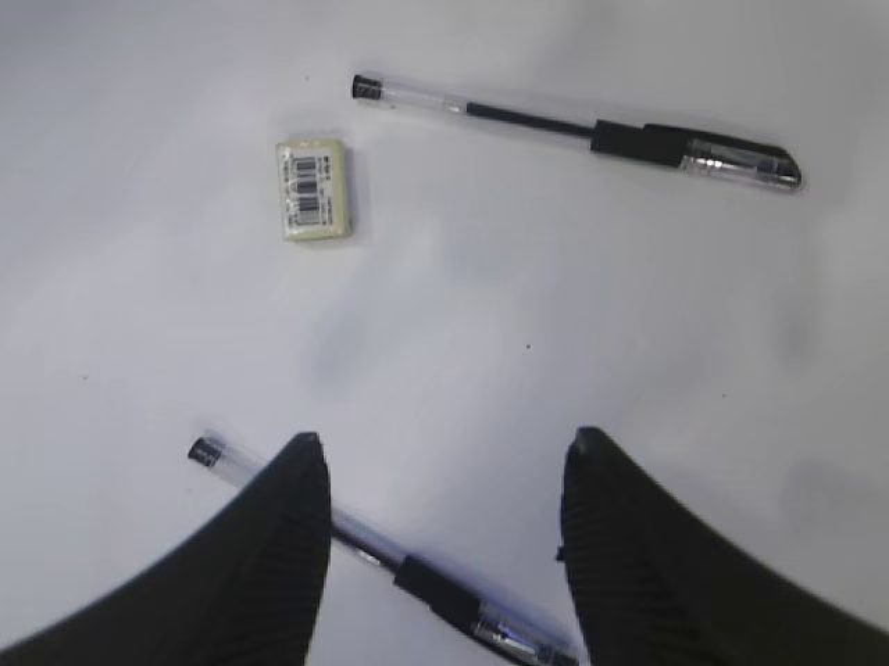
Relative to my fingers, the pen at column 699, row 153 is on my right.
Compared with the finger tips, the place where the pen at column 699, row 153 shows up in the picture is higher.
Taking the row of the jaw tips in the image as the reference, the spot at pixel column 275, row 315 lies above it.
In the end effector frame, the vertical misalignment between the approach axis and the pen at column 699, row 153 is 0.026 m up.
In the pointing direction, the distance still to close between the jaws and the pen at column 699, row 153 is 0.126 m.
